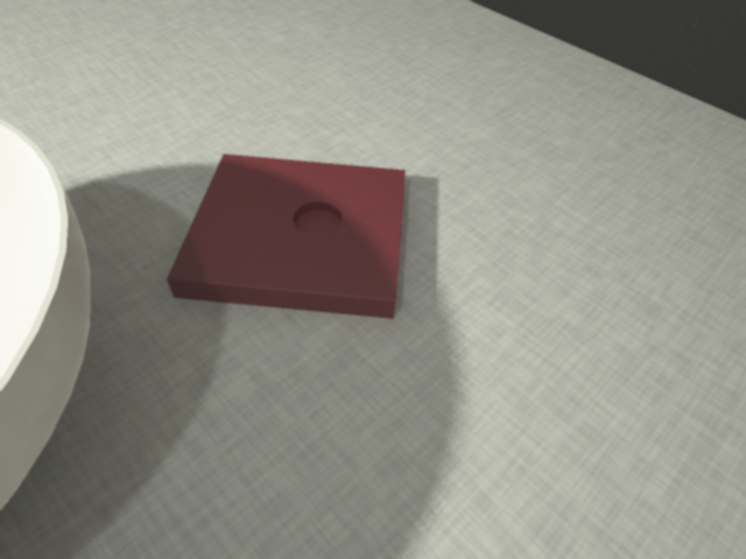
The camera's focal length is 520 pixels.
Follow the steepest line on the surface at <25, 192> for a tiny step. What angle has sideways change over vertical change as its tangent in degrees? around 18°
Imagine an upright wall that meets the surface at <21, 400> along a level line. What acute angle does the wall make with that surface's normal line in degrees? around 89°
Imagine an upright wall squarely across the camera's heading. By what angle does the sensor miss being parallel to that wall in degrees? around 50°
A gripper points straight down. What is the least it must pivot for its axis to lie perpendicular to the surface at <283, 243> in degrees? around 0°
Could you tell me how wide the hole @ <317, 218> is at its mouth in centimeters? around 3 cm
